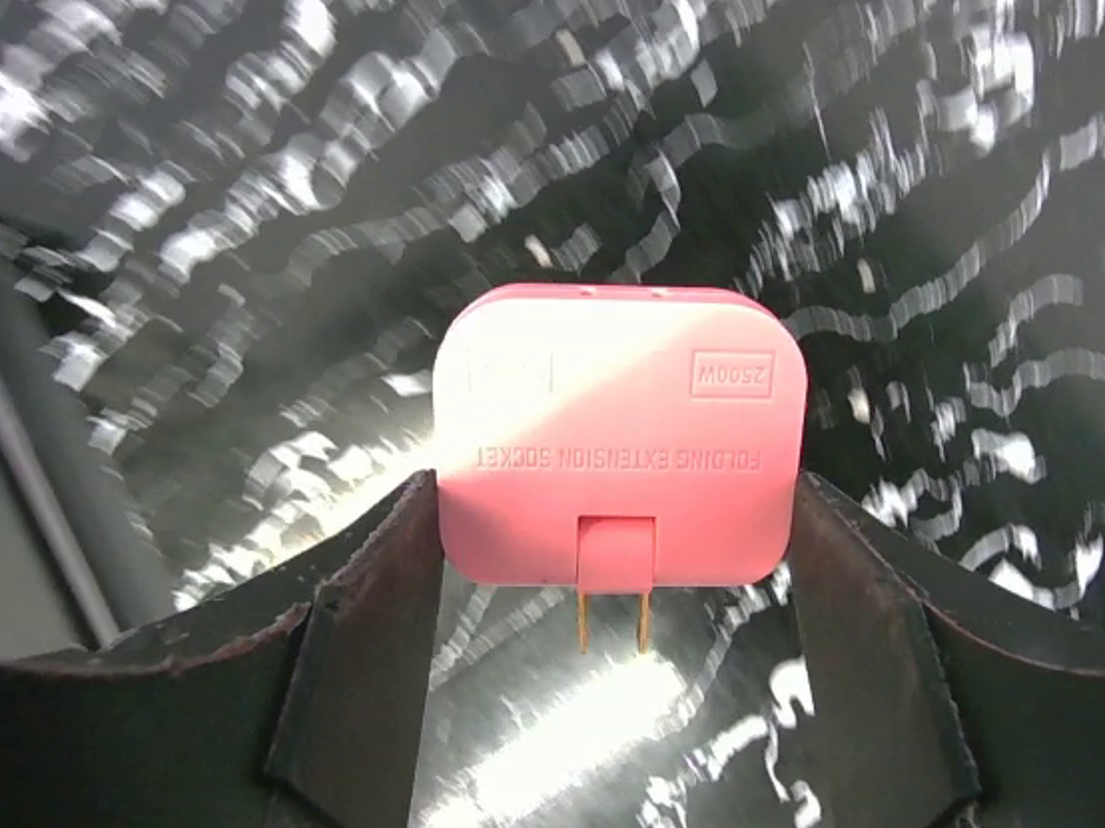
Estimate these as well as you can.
the plug width estimate = 6cm
distance from camera to the plug = 13cm
